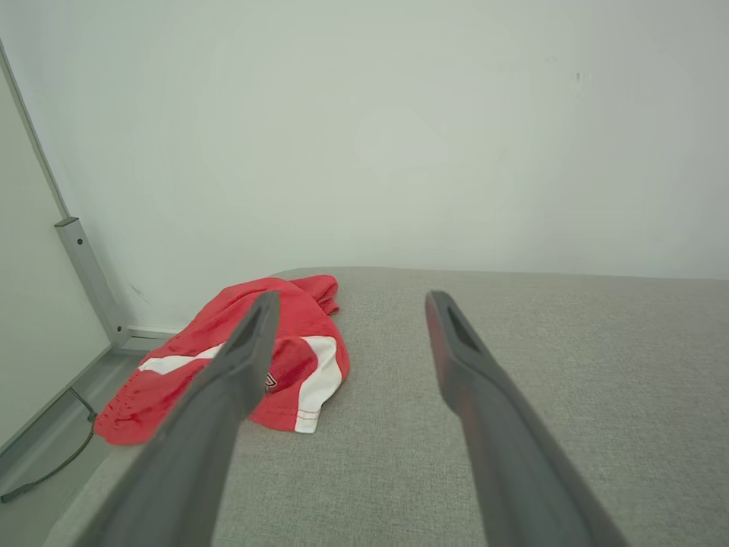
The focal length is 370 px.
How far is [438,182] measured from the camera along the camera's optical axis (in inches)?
23.49

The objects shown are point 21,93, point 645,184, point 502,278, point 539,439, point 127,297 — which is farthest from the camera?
point 127,297

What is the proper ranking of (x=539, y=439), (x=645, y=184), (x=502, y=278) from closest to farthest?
(x=539, y=439), (x=502, y=278), (x=645, y=184)

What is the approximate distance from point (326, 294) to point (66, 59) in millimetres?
630

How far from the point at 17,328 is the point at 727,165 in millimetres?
1144

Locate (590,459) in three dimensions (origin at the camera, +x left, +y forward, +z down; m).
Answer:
(-0.149, 0.236, 0.122)

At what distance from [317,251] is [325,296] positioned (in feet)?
0.892

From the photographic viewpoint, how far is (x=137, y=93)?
612 mm

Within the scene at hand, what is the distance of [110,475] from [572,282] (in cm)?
50.6

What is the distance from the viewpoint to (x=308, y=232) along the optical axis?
670 millimetres

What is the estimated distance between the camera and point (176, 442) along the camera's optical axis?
0.198 feet

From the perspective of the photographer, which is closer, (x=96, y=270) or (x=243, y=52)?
(x=243, y=52)

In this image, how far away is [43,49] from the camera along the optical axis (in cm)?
60.0

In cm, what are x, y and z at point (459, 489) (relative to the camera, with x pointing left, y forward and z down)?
(-6.1, 22.7, 13.7)

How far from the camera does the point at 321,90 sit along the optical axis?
1.864 ft

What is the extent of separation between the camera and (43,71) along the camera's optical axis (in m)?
0.616

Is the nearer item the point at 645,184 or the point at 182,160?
the point at 645,184

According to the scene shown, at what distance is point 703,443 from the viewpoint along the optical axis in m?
0.240

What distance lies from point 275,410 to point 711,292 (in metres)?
0.481

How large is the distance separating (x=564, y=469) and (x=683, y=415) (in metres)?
0.293

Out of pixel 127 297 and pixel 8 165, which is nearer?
pixel 8 165

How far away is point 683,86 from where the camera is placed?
0.490 m

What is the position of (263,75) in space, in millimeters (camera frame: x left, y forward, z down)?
(155, 571, -305)
